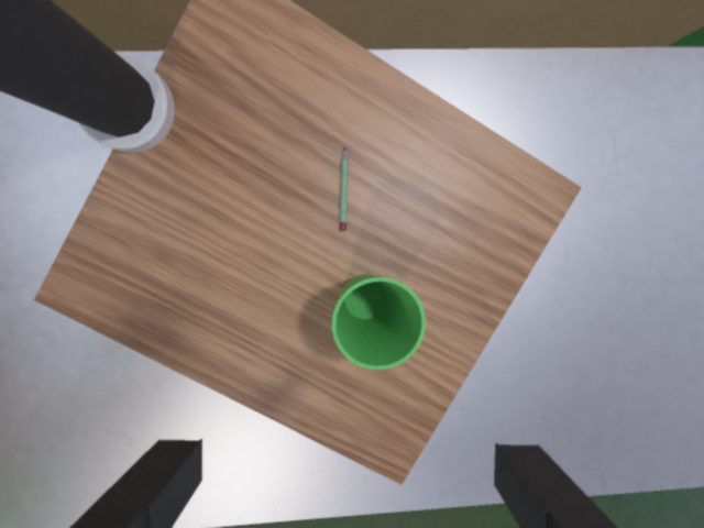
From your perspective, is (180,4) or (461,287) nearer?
(461,287)

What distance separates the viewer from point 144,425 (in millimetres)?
397

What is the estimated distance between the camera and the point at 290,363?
1.312 feet

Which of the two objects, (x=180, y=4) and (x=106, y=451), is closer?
(x=106, y=451)

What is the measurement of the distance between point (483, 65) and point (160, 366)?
47.9 centimetres

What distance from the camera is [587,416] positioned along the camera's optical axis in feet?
1.41

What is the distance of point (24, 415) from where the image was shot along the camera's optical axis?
388 mm

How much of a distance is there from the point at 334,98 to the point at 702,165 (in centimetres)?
42.3

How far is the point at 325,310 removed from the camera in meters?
0.40

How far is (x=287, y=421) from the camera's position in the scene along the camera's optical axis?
0.41m

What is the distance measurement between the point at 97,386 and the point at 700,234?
0.70 meters

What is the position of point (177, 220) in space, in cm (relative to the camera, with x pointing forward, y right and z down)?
(37.8, -18.4, -4.6)

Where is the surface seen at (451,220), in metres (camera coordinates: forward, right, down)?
(0.396, 0.110, -0.048)

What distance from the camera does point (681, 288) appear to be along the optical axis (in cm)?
42.1

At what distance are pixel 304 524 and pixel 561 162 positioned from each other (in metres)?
0.79

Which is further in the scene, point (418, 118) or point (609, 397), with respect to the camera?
point (609, 397)

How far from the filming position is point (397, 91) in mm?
379
